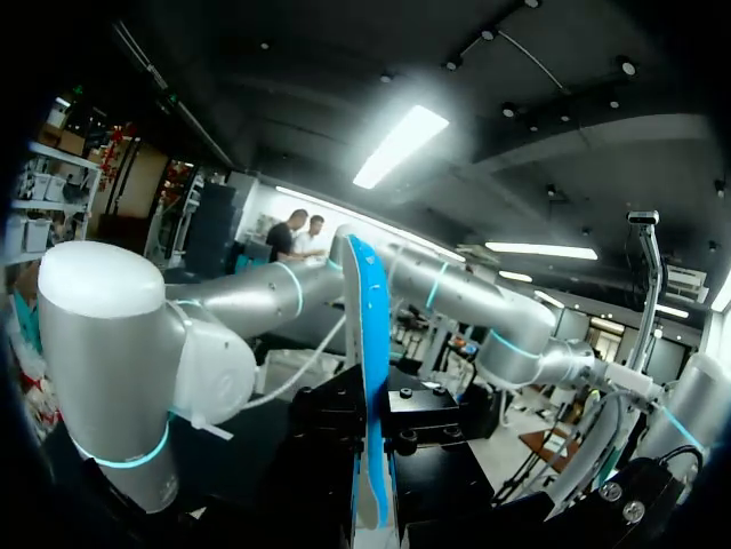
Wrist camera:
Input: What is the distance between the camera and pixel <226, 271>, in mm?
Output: 1830 mm
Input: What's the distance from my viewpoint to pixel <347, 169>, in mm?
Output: 3988 mm
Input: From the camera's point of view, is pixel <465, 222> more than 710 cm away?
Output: No
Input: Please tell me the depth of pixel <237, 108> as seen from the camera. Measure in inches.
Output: 104.4 in
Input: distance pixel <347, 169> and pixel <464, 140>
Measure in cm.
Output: 231.6 cm
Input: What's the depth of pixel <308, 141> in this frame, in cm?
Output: 335.5 cm
